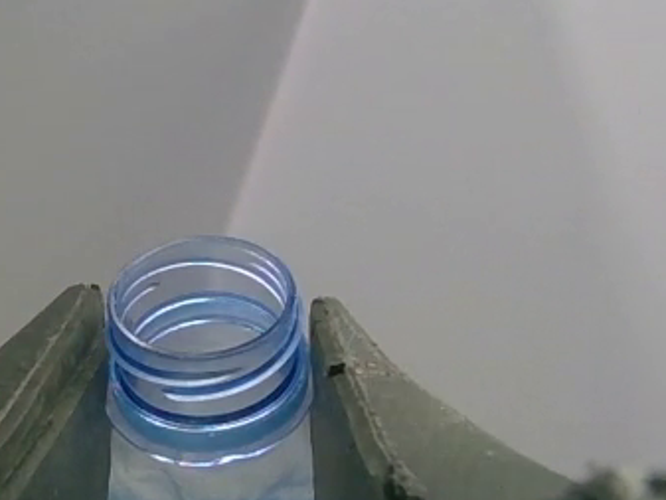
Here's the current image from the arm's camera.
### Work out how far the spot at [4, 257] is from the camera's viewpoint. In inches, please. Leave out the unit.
28.0

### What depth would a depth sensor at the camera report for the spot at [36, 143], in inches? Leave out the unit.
27.6

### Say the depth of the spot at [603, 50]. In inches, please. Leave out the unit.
32.8

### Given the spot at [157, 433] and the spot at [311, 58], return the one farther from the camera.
spot at [311, 58]

